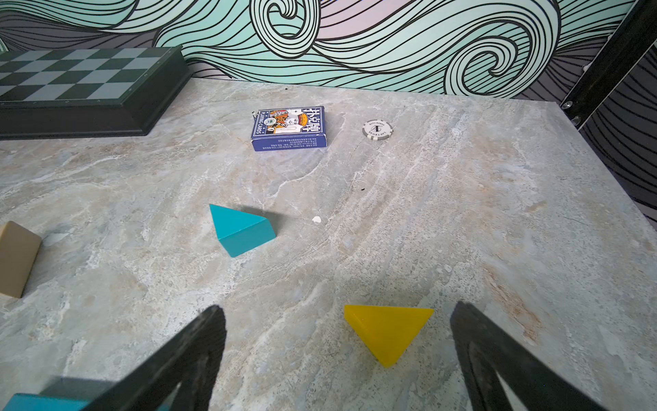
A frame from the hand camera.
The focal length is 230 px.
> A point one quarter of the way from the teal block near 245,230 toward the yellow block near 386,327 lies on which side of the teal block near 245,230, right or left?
Right
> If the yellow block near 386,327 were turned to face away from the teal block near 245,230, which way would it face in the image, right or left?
Right
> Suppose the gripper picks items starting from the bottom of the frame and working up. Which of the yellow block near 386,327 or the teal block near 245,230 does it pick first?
The yellow block
